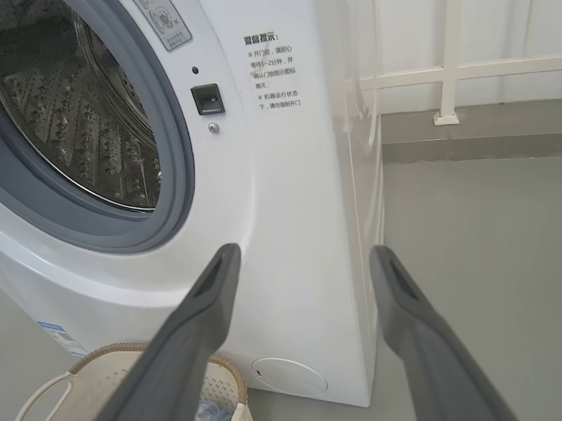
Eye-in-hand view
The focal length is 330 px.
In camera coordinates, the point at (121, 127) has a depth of 25 inches.
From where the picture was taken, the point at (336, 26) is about 8 inches away.
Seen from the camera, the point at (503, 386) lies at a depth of 17 inches.
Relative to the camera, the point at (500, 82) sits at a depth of 38 inches.
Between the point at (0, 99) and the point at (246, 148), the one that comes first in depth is the point at (246, 148).
